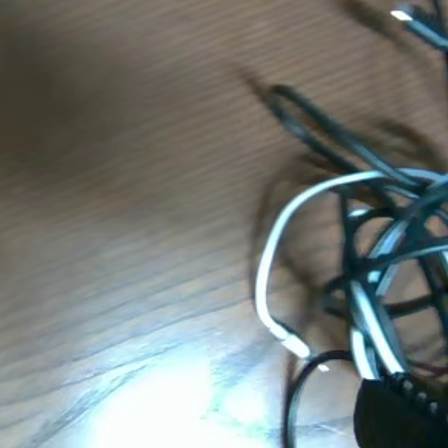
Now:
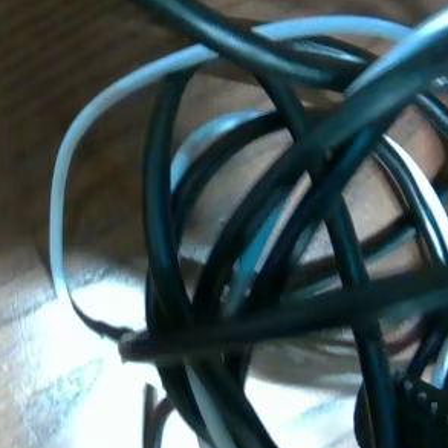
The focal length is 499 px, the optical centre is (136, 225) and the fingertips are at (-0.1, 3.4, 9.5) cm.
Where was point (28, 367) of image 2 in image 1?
[228, 338]
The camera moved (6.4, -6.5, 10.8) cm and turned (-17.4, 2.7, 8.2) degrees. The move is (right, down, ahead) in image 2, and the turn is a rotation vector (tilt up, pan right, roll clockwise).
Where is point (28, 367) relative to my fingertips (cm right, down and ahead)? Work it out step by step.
In image 1: (228, 338)
Lens distortion: small
Corrected for the turn = (228, 338) rotated by (17.4, -2.7, -8.2) degrees = (206, 173)
Shift in y = 173 - 367 = -194 px
Pixels from centre = 173 - 225 = -52 px
Depth = (focal length * move down - pixels from centre * move ahead) / shift = (499 * (-6.5) - (-52) * 10.8) / (-194) = (-3243.5 - (-561.6)) / (-194) = -2681.9 / (-194) = 13.8 cm
Right of the camera = (x - centre x) * depth / focal length = (28 - 136) * 13.8 / 499 = -3.0 cm
Down from the camera = (y - centre y) * depth / focal length = (367 - 225) * 13.8 / 499 = 3.9 cm
Offset = (right, down, depth) - fingertips = (-3.0, 3.9, 13.8) - (-0.1, 3.4, 9.5) = (-2.9, 0.5, 4.3) cm
Is that point where the fingertips would close? no
